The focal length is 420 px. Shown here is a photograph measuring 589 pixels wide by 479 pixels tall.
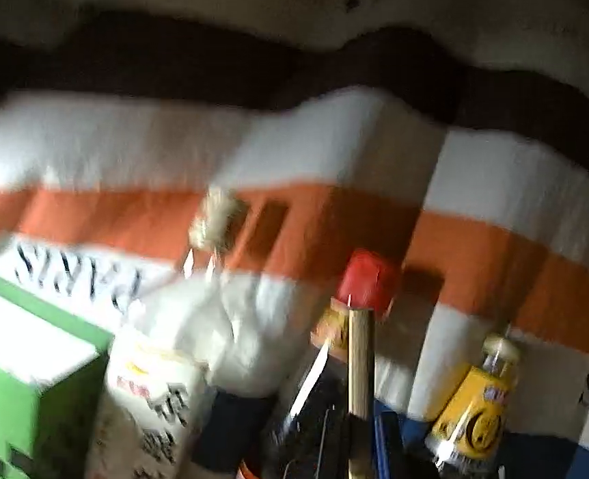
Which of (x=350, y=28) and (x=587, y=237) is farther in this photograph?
(x=350, y=28)

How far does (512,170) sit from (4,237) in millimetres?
389

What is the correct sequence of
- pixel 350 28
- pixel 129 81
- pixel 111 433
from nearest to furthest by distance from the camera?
pixel 111 433
pixel 129 81
pixel 350 28

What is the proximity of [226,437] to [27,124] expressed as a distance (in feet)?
0.826

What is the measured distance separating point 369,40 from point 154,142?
168 mm

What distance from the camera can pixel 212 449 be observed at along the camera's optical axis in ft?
0.848

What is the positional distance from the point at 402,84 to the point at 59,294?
310 millimetres

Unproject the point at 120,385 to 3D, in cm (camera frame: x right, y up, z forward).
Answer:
(-10.7, -8.2, 22.6)

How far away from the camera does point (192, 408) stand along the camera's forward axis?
0.743ft

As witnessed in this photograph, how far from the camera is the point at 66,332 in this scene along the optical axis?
0.294 m

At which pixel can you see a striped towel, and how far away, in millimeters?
(330, 178), 264 millimeters

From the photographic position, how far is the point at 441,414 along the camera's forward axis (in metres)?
0.254

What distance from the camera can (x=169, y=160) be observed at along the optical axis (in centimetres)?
29.9

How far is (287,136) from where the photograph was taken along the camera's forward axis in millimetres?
300

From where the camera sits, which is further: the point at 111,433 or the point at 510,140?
the point at 510,140

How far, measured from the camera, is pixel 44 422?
179mm

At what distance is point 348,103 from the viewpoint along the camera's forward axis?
268mm

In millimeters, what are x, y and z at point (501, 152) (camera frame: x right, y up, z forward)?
(141, 66, 265)
